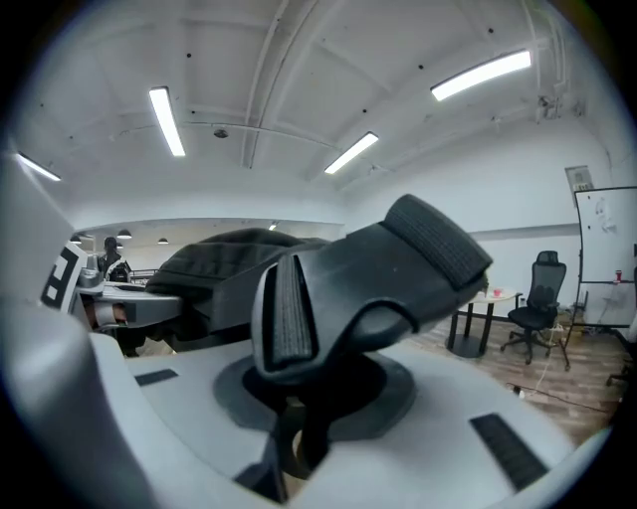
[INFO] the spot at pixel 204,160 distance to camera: 8.2 ft.
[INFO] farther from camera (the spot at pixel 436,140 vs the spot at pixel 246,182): The spot at pixel 246,182.
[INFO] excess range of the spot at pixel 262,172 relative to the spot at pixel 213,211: 1.7 ft.
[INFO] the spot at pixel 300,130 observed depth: 7.3 ft.
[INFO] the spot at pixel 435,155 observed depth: 6.9 ft.
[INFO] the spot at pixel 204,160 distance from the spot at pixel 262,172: 4.5 ft.
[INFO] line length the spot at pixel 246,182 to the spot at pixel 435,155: 13.2 ft.
